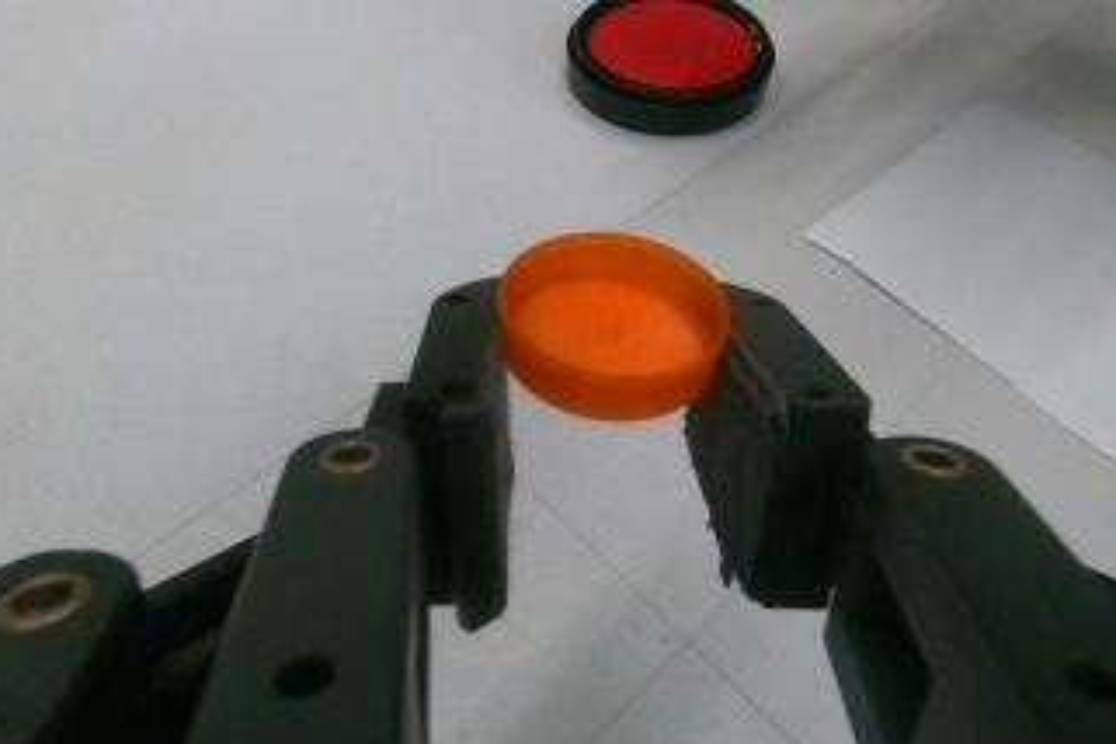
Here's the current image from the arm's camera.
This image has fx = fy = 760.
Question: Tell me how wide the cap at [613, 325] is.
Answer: 32 mm

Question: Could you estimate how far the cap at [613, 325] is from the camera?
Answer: 111 mm

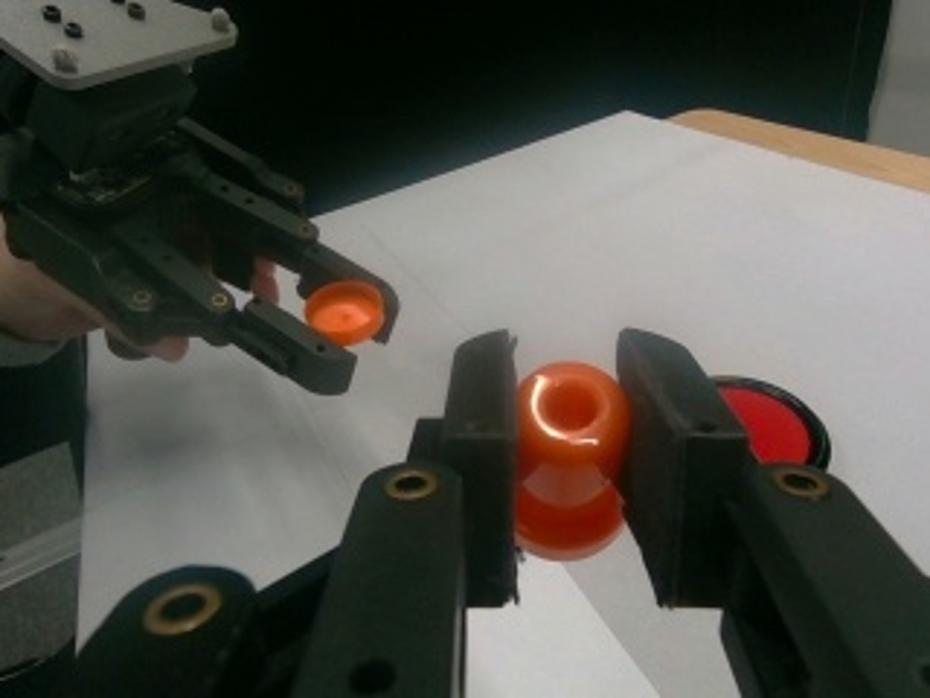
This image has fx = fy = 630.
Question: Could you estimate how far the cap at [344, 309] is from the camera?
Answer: 217 mm

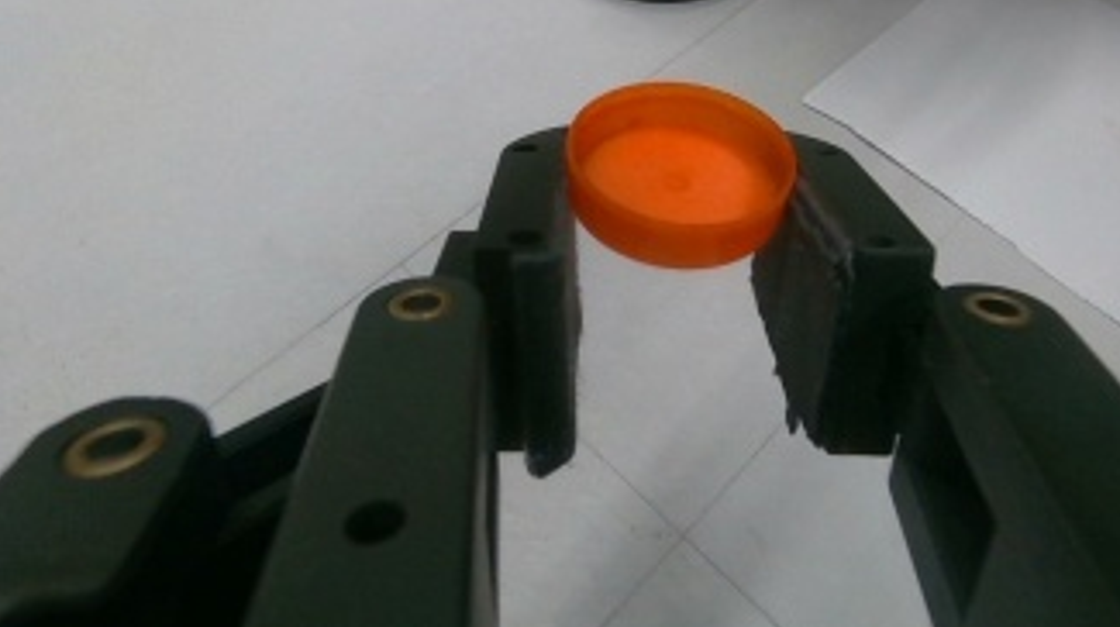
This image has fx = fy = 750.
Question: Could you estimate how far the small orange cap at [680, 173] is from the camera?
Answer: 105 mm

